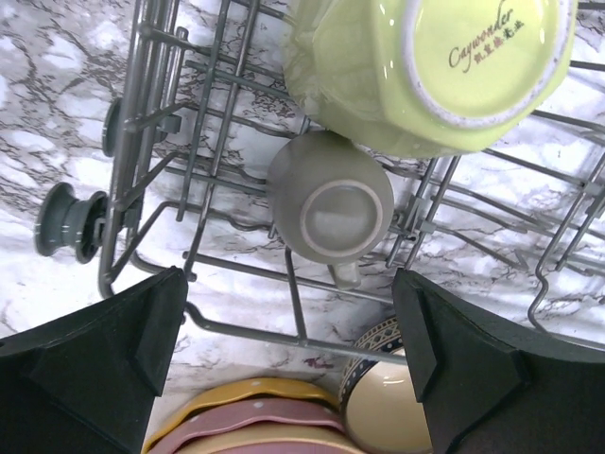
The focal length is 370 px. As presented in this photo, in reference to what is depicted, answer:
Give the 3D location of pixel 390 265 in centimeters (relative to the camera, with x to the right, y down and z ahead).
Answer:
(6.0, 2.4, 26.4)

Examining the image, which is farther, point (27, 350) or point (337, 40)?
point (337, 40)

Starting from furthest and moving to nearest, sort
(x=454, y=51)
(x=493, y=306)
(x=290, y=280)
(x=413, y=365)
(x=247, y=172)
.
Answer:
1. (x=493, y=306)
2. (x=290, y=280)
3. (x=247, y=172)
4. (x=413, y=365)
5. (x=454, y=51)

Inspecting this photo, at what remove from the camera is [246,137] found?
21.6 centimetres

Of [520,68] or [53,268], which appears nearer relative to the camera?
[520,68]

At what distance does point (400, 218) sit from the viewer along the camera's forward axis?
24.6cm

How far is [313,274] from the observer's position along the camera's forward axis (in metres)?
0.26

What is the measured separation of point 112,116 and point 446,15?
14.6 cm

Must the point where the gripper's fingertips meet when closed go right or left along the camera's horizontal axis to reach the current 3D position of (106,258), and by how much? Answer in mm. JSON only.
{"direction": "left", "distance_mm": 68}

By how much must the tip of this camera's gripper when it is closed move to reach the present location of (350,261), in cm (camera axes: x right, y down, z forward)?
(2.9, -0.4, 4.0)

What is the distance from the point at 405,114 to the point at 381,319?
0.697ft

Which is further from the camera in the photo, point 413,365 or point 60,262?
point 60,262

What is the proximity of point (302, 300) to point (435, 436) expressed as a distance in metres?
0.17

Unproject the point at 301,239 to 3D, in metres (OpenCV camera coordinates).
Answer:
(-0.002, 0.004, 0.179)

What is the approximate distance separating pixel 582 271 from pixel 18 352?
355 mm

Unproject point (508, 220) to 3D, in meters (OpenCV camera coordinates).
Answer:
(0.145, -0.008, 0.264)

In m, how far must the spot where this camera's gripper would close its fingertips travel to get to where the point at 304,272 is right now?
0.11

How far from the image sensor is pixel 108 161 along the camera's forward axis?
212 millimetres

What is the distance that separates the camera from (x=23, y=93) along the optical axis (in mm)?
192

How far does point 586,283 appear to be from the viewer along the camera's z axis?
29.9 cm

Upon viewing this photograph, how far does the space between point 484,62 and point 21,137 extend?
22.8 cm

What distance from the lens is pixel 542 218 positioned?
0.27 metres

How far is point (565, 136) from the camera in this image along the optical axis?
243 millimetres

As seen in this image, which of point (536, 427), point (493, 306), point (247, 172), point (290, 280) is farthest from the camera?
point (493, 306)

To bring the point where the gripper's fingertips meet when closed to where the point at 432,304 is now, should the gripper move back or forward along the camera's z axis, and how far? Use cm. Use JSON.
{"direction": "back", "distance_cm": 3.9}

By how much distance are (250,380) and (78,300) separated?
0.441ft

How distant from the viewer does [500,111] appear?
0.10 m
